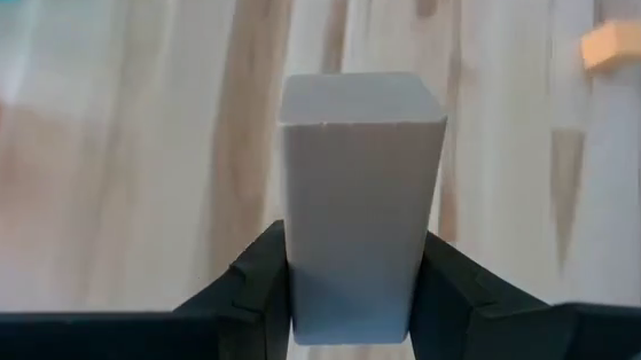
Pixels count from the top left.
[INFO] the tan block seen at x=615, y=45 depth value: 29.7 cm
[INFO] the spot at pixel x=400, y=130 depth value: 6.3 cm
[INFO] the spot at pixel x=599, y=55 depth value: 30.9 cm
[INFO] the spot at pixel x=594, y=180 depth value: 30.8 cm
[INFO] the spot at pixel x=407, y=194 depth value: 7.0 cm
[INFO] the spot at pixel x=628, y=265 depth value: 30.4 cm
